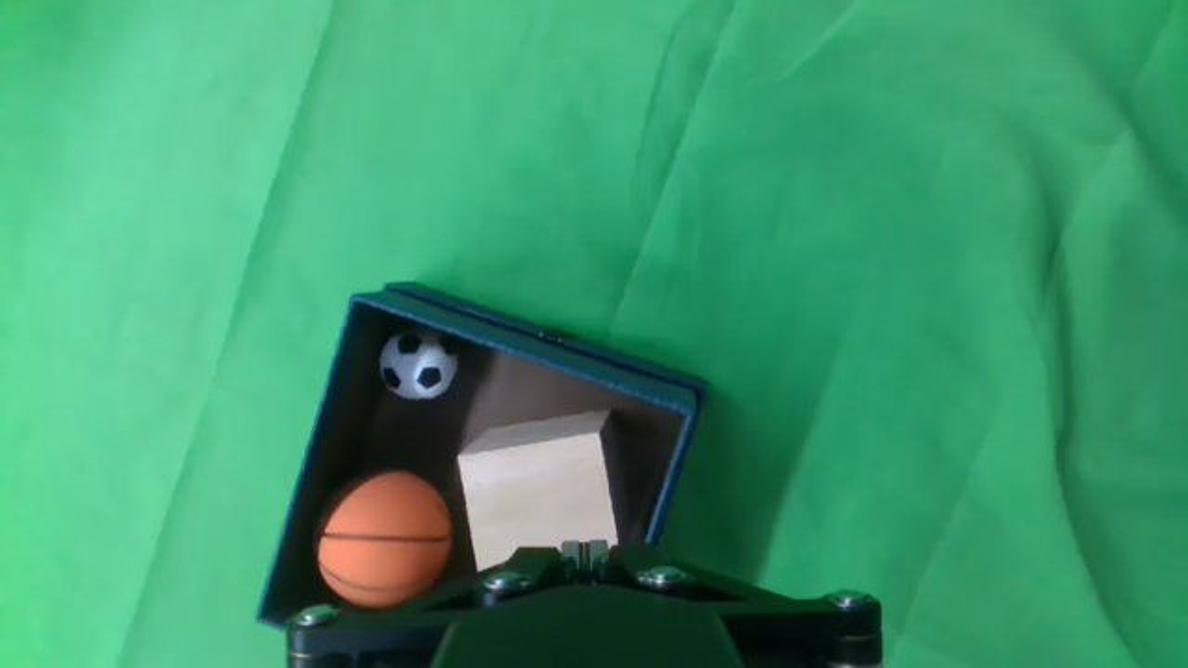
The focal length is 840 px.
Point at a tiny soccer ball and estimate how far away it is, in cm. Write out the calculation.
Pixel: (418, 359)
Edge pixels: (379, 365), (457, 365)
Size in pixels = 457 − 379 = 78 px
Physical size ≈ 3.4 cm
Distance from the camera = focal length × physical size / size in pixels = 840 × 3.4 / 78 = 36.6 cm
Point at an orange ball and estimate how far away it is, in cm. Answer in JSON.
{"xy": [385, 539], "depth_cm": 35.6}
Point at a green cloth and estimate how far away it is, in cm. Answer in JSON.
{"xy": [836, 197], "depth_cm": 38.8}
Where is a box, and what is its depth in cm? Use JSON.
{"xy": [559, 388], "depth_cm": 40.2}
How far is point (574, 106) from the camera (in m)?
0.396
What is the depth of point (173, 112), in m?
0.415
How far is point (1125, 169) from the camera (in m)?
0.373
